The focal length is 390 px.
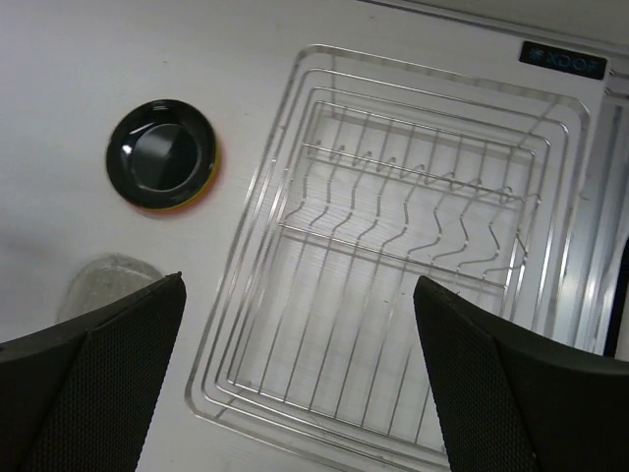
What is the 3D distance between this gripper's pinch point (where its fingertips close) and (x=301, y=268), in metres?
0.334

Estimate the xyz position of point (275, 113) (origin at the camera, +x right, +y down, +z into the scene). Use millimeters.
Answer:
(-54, -176, 526)

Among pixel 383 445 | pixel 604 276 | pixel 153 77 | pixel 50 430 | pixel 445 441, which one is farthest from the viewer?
pixel 153 77

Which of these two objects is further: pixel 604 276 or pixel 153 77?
pixel 153 77

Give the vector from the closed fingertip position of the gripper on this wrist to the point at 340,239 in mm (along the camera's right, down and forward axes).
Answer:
(39, -20, 336)

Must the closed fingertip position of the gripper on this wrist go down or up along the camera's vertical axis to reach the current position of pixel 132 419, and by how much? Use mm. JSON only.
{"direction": "down", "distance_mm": 33}

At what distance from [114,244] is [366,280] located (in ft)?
1.098

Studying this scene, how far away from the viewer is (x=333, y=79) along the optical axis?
1.732 ft

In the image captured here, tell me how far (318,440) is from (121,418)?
0.391 metres

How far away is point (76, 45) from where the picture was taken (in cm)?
57.3

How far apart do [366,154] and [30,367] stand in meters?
0.470

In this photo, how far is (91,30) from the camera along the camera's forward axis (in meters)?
0.576

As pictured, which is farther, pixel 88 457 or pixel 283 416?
pixel 283 416

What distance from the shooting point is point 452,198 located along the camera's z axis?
1.584 feet

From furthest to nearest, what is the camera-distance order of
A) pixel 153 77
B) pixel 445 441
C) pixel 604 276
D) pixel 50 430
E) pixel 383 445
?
pixel 153 77 → pixel 604 276 → pixel 383 445 → pixel 445 441 → pixel 50 430

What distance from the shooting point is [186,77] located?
1.797 feet

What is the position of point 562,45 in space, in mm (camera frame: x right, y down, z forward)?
(335, -265, 515)

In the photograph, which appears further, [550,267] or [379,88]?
[379,88]

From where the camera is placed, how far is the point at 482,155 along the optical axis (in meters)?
0.489

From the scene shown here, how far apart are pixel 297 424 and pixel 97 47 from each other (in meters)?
0.601

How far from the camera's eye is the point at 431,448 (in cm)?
43.2

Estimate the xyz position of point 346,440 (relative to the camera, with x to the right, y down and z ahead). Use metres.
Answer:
(0.036, 0.228, 0.441)

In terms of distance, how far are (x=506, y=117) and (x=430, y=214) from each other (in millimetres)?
165

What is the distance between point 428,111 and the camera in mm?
504

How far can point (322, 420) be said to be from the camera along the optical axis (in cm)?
44.7

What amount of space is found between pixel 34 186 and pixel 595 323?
77.7cm

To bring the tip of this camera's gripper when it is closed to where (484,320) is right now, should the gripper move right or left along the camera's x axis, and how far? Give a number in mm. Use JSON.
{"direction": "right", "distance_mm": 50}
